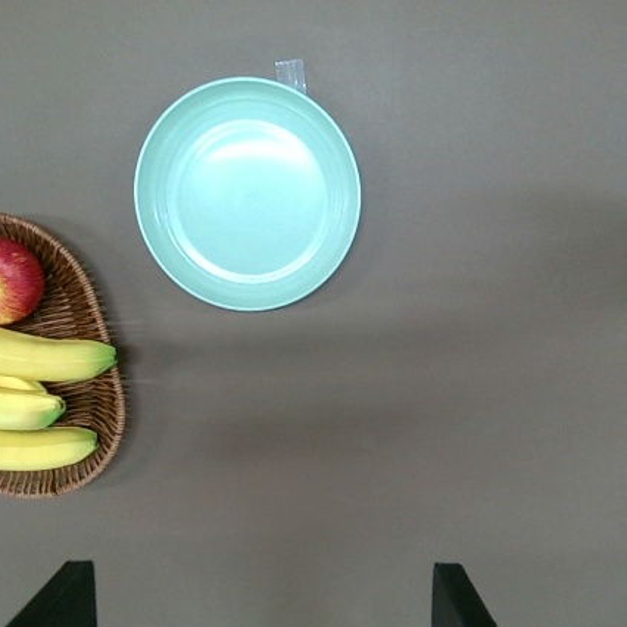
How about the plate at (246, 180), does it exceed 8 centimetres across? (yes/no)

yes

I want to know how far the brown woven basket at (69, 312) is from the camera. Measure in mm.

535 millimetres

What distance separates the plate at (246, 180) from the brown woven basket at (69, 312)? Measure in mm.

206 millimetres

